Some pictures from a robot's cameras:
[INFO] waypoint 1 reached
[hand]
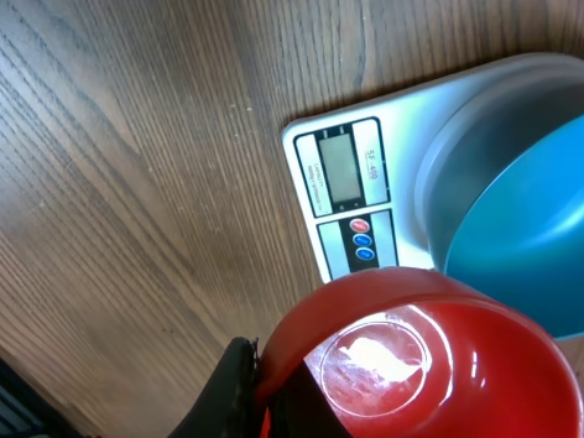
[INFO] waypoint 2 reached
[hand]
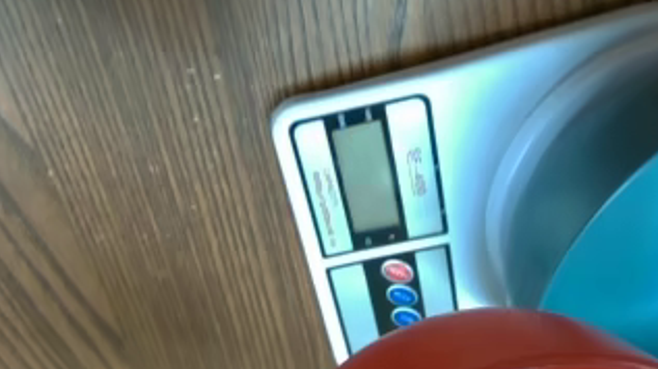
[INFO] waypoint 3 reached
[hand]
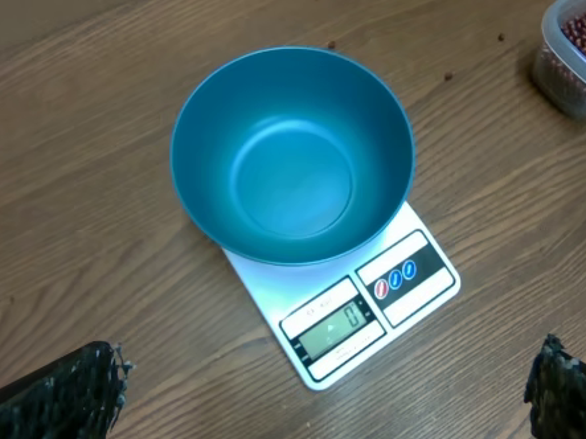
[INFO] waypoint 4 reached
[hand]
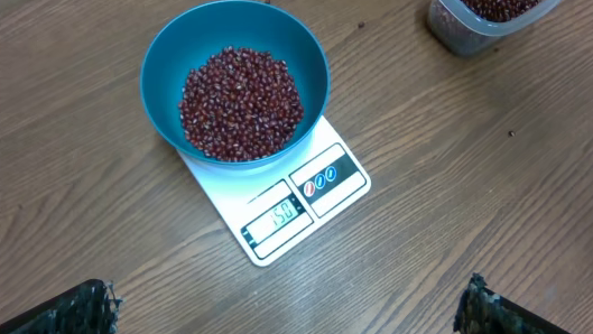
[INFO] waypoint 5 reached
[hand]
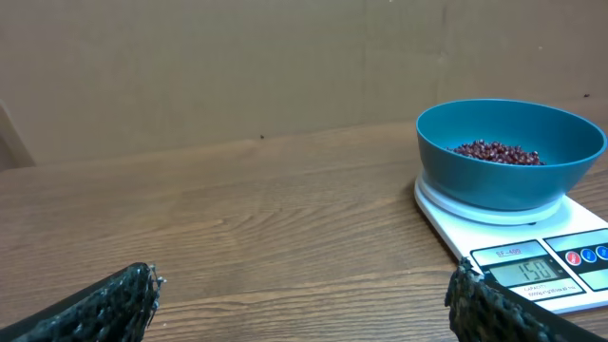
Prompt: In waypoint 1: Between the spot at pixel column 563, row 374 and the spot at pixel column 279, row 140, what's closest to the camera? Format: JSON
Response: {"result": "spot at pixel column 563, row 374"}

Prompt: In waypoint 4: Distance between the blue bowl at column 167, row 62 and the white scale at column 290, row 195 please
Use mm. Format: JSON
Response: {"result_mm": 178}

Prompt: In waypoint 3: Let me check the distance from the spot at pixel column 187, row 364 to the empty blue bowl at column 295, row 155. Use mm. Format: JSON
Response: {"result_mm": 189}

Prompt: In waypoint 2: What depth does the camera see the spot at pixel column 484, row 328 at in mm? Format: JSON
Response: {"result_mm": 93}

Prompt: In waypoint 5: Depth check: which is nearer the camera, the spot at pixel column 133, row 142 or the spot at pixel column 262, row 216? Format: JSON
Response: {"result": "spot at pixel column 262, row 216"}

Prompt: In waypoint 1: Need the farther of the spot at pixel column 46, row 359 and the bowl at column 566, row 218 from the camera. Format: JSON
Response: {"result": "spot at pixel column 46, row 359"}

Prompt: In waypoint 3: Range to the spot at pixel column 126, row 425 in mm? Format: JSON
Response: {"result_mm": 334}

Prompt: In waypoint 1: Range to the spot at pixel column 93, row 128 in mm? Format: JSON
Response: {"result_mm": 250}

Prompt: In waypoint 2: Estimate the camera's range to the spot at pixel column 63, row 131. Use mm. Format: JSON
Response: {"result_mm": 265}

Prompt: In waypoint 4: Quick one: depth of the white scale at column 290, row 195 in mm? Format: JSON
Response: {"result_mm": 378}

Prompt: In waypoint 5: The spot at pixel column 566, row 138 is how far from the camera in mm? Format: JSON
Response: {"result_mm": 329}

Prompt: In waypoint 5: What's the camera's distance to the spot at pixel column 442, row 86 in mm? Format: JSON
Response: {"result_mm": 603}

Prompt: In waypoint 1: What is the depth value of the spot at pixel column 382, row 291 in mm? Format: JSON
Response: {"result_mm": 88}

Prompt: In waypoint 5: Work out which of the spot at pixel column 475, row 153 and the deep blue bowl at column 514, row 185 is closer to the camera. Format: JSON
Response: {"result": "deep blue bowl at column 514, row 185"}

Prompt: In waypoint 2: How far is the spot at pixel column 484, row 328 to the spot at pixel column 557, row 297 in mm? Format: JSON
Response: {"result_mm": 219}

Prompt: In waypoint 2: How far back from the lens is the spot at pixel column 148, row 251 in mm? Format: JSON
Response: {"result_mm": 299}

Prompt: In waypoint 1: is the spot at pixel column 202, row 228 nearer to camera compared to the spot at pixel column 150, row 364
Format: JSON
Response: {"result": true}

